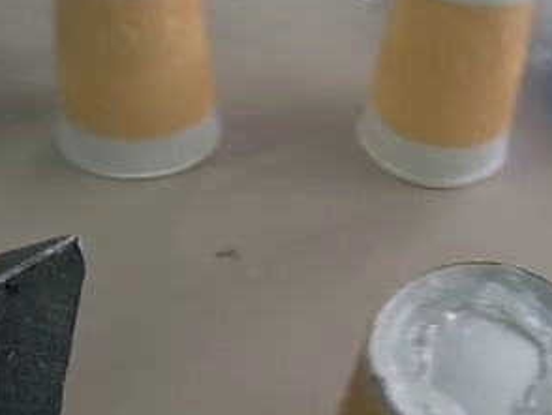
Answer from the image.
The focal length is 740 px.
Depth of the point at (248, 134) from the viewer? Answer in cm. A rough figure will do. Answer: 34 cm.
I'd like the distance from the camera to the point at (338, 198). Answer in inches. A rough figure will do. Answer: About 12 in from the camera.
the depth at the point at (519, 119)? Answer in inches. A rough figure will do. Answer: Roughly 14 in from the viewpoint.
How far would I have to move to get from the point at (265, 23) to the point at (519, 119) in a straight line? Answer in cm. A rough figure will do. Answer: I get 15 cm.
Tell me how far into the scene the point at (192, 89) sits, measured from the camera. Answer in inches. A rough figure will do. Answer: Its depth is about 12 in.
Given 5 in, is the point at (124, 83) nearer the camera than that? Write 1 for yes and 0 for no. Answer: 0
